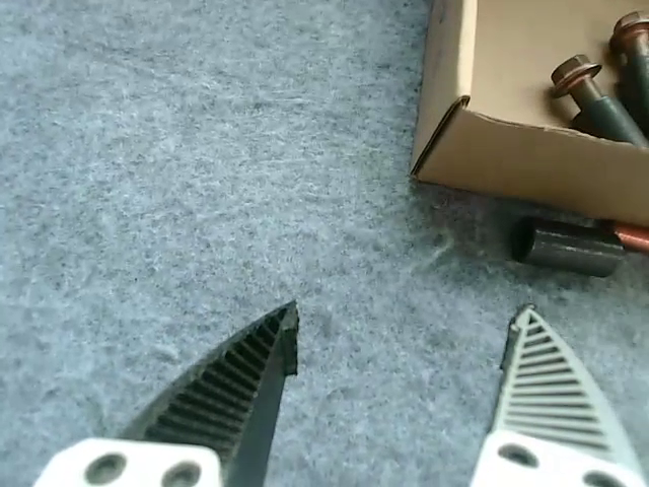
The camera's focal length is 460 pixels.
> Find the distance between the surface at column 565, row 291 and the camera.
176 mm
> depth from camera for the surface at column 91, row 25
198 mm
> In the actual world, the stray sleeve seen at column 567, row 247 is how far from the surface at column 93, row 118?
188 mm
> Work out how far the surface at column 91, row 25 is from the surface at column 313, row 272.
145 mm
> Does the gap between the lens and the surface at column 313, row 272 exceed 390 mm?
nope
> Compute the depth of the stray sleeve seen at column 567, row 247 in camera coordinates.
167 mm
